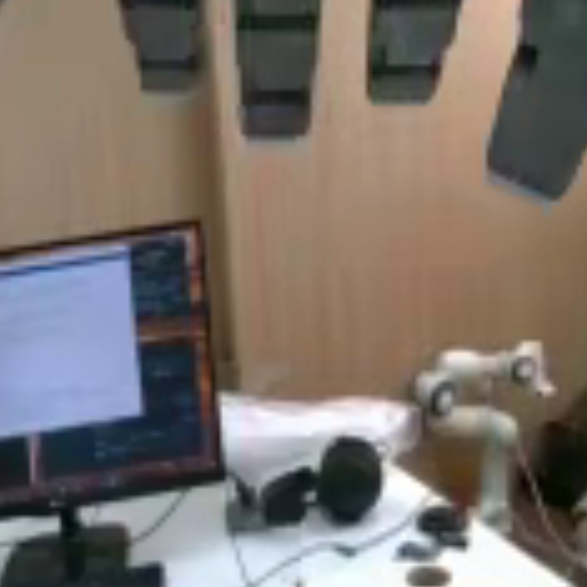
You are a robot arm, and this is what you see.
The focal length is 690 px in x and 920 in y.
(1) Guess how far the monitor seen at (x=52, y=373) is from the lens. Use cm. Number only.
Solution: 105.9
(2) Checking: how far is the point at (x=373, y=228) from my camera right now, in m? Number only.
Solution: 2.879
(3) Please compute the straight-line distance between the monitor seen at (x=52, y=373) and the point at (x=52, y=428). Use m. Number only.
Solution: 0.066
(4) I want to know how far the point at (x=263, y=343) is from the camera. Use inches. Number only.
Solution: 107.8
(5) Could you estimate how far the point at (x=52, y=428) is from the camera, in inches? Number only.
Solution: 41.5
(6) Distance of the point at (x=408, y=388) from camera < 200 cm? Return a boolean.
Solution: false
